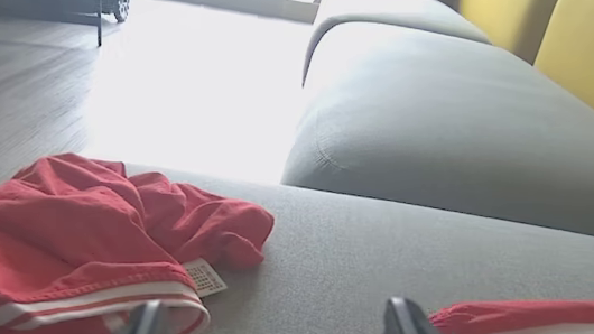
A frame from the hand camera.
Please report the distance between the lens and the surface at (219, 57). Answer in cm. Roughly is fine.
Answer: The depth is 258cm.
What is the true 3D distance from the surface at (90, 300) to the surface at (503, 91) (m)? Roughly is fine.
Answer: The distance is about 0.91m.
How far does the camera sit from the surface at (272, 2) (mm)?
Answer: I'd estimate 3849mm.
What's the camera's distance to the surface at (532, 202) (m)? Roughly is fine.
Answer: The camera is 0.66m from the surface at (532, 202).
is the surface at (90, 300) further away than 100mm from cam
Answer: yes
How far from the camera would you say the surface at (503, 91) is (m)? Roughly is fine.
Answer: Close to 1.01m.
